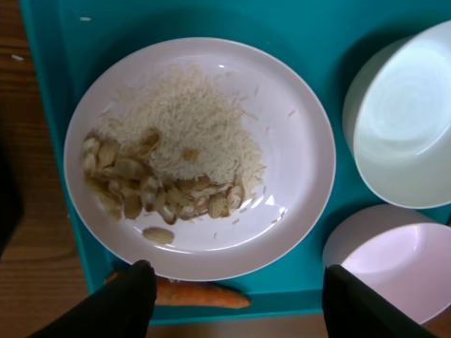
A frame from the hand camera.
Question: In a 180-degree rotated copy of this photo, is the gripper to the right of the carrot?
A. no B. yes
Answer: A

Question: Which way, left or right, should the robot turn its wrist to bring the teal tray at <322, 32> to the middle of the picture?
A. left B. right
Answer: B

